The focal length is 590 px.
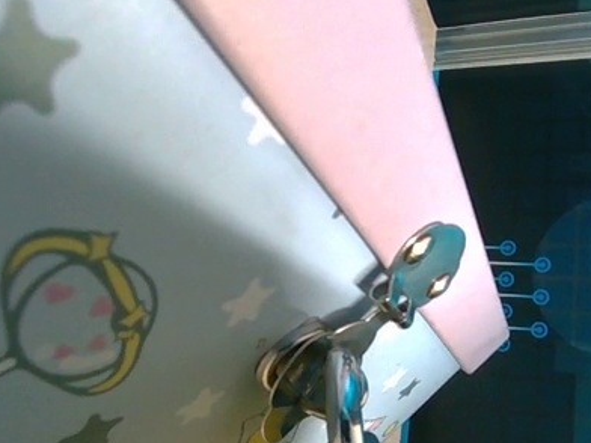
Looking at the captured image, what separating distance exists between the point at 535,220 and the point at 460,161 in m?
0.118

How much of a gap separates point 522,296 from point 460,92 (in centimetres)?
27.0

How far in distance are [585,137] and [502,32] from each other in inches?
6.35

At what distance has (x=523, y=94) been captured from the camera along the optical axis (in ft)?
2.296

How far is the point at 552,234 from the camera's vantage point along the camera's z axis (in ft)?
2.098

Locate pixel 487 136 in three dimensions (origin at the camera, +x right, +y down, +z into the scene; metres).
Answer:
(0.234, -0.103, 0.706)

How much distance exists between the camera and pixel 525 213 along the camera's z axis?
0.660m

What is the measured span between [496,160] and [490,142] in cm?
2.5

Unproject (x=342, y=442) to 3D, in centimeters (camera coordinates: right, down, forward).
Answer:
(0.6, 2.7, 7.0)

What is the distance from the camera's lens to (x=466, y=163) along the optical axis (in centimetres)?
70.9

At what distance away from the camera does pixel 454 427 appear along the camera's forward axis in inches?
24.46

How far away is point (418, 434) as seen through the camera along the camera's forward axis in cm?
63.4

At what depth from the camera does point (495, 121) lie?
707mm

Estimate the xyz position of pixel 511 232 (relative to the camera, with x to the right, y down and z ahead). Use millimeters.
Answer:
(250, 13, 660)

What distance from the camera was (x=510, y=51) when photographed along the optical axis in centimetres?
70.2

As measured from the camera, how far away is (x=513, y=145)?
27.13 inches
